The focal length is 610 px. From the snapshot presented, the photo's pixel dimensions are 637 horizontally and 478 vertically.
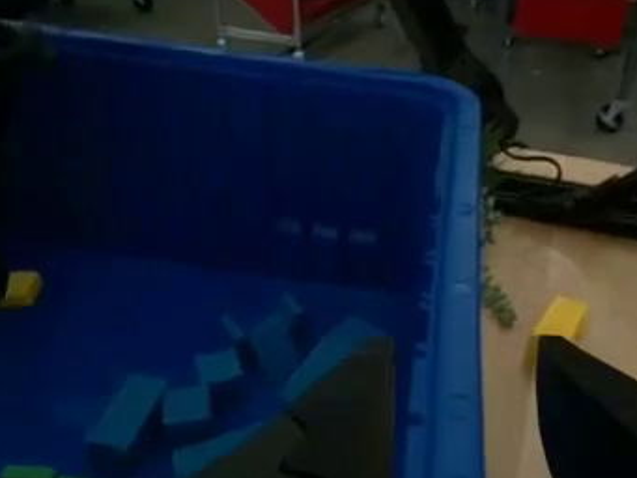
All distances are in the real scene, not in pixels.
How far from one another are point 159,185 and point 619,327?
0.411 metres

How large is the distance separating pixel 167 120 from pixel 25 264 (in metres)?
0.207

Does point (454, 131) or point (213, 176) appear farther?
point (213, 176)

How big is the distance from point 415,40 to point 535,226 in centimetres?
24.4

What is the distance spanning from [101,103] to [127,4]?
153.84 inches

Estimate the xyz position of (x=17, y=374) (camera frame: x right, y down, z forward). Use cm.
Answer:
(-21.8, 10.0, 47.8)

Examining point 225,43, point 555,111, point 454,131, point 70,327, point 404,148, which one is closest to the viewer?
point 454,131

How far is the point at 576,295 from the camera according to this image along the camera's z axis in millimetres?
547

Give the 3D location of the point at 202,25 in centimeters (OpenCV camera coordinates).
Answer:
(-64.1, -121.9, 362.7)

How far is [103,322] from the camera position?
1.687ft

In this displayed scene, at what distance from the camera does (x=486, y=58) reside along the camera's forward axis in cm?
331.7

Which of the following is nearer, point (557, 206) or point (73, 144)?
point (73, 144)

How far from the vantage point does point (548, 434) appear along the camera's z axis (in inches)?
3.68

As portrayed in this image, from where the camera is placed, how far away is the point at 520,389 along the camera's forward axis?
0.457 m

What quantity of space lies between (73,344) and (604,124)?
2.620m

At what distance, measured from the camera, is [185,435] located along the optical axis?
0.414m

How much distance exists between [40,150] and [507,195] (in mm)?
458

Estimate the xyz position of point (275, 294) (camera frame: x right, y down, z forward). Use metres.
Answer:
(-0.034, 0.046, 0.517)

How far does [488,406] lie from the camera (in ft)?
1.458

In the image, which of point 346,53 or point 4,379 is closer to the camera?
point 4,379

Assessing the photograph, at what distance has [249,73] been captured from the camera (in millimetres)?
434

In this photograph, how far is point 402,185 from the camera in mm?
442

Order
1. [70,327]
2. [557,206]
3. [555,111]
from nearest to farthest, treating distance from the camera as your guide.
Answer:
[70,327] < [557,206] < [555,111]
